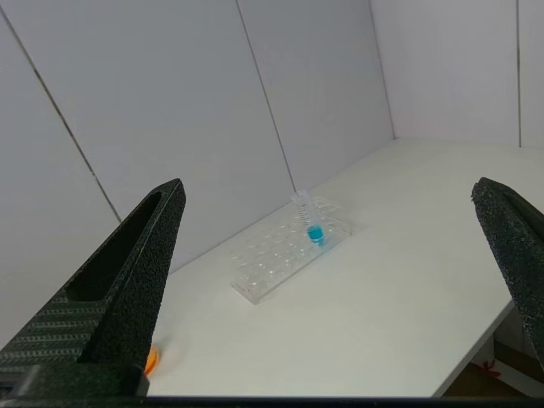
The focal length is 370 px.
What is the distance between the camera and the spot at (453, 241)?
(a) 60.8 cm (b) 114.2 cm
(a)
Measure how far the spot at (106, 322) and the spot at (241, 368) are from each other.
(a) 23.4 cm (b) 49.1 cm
(b)
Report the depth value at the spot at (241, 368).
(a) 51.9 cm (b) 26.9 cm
(a)
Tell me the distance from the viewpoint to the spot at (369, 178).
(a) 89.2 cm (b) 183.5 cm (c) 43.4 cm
(a)
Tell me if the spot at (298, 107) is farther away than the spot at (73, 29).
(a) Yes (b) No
(a)
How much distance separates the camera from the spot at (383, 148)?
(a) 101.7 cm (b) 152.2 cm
(a)
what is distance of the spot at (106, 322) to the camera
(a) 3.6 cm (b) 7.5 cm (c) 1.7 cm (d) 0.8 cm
(b)
